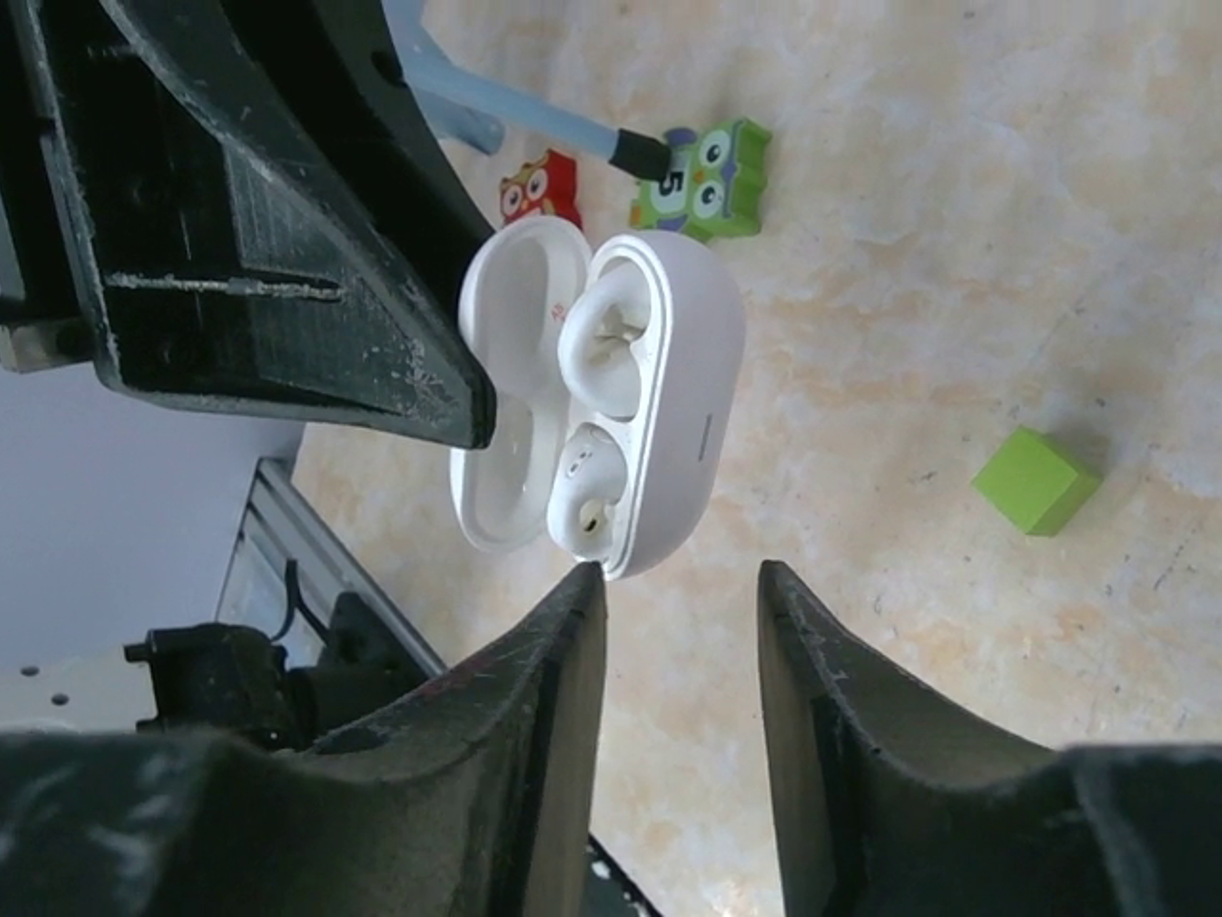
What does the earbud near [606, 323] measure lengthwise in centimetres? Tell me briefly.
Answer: I'd put the earbud near [606, 323] at 2.3 cm.
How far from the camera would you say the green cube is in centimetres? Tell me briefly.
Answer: Close to 25.7 cm.
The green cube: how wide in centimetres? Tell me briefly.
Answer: Around 3.1 cm across.
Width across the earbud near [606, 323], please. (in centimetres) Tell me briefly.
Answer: My estimate is 1.2 cm.
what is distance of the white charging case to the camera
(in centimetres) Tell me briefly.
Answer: Maybe 14.0 cm.
